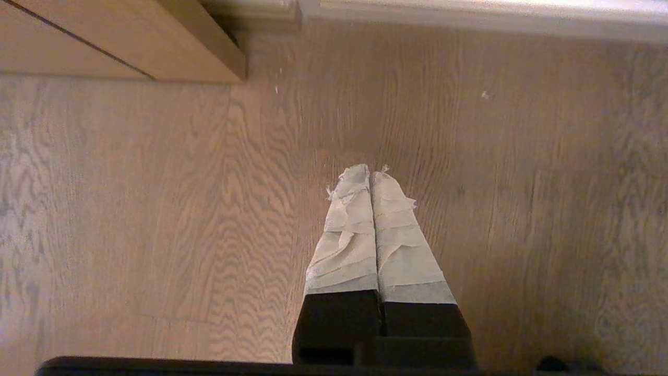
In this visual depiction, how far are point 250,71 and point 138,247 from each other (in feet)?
1.190

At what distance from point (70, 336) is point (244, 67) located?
57.1 cm

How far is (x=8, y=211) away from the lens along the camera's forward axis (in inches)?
23.66

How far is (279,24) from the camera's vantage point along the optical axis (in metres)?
0.545

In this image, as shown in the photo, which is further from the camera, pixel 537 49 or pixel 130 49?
pixel 537 49

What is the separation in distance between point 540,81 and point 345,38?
1.079 feet

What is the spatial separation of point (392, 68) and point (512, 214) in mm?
313

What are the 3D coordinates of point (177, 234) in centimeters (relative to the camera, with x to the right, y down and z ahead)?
(-27.4, 7.2, 58.6)

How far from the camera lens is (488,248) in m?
0.562

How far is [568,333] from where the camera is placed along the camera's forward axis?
55.8 centimetres

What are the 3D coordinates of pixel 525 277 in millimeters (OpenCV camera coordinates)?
(317, 141, 560)

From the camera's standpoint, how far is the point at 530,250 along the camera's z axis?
55.8 centimetres

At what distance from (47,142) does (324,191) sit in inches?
19.68

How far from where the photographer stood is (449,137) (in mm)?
561

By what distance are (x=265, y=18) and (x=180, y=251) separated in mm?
414

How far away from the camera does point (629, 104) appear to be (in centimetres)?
54.6

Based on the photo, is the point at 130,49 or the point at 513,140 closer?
the point at 130,49

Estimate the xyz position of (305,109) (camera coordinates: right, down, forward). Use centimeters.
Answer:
(-5.0, -13.9, 57.1)

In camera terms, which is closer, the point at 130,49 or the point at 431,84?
the point at 130,49

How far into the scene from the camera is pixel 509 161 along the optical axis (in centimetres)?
55.7

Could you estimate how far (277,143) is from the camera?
0.574 metres
